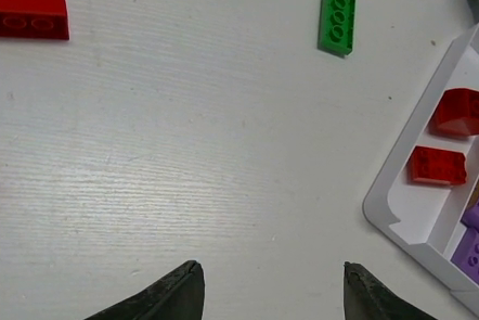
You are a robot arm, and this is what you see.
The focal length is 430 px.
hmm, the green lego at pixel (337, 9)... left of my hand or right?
Right

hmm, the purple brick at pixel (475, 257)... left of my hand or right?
Right

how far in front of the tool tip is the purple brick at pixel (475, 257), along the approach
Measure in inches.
6.1in

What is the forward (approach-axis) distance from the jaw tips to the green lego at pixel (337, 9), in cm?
33.3cm

